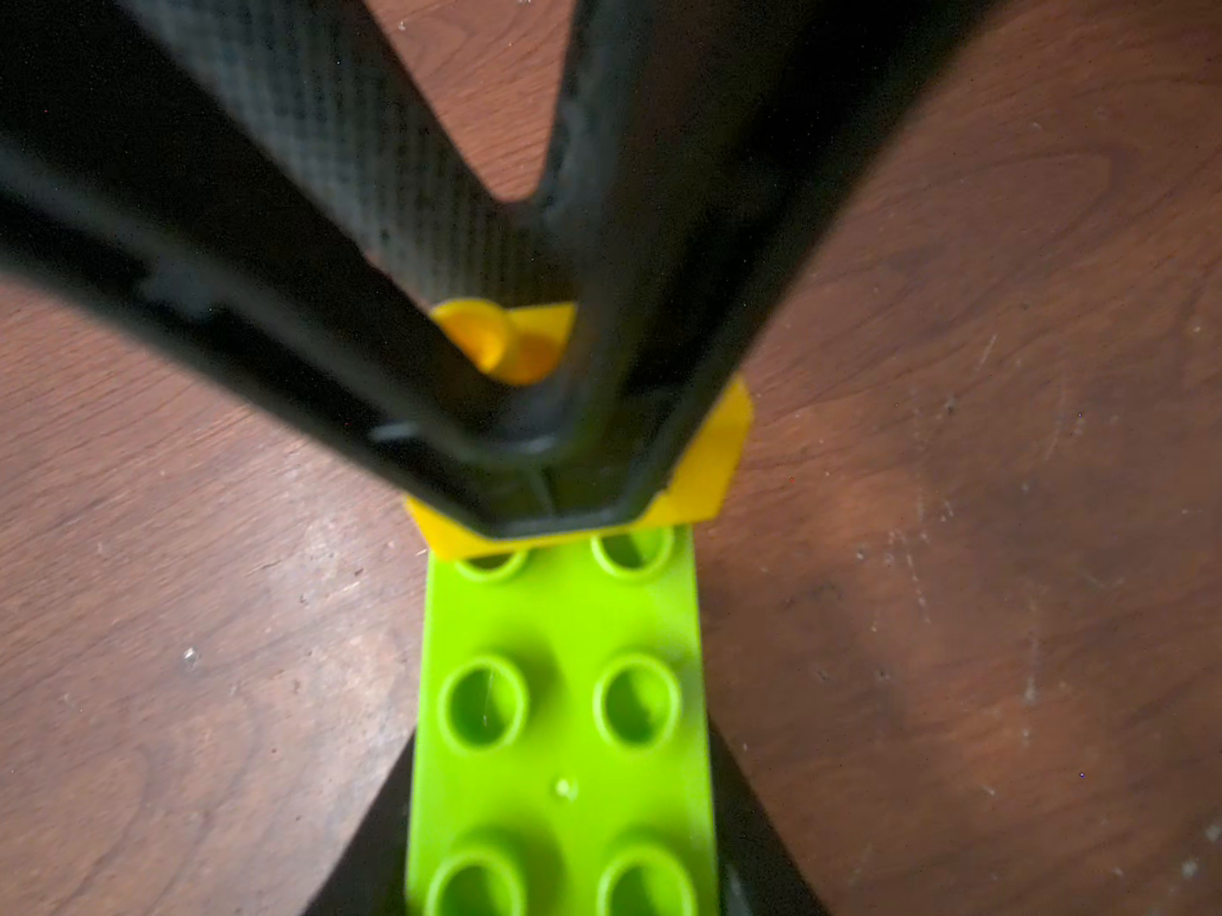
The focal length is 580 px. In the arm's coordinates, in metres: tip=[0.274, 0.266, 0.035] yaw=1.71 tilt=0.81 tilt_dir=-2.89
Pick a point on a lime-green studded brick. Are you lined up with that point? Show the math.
Lime-green studded brick: pixel (563, 823)
Spot straight below the gripper: (576, 726)
Offset right in the picture: about 0.002 m
Offset up in the picture: about -0.004 m
Picture right, in the arm's axes = (cos(yaw), sin(yaw)) = (cos(1.71), sin(1.71)) = (-0.139, 0.990)
Picture up, in the arm's axes = (-sin(yaw), cos(yaw)) = (-0.990, -0.139)
Move = offset right * picture right + offset up * picture up = 0.002 * (-0.139, 0.990) + (-0.004) * (-0.990, -0.139) = (0.004, 0.003) m
Target = tip + move = (0.274, 0.266) + (0.004, 0.003) = (0.278, 0.269) m
Length of the move = sqrt(0.004^2 + 0.003^2) = 0.005 m
Lined up (within 0.02 m)? 0.005 < 0.02, so yes
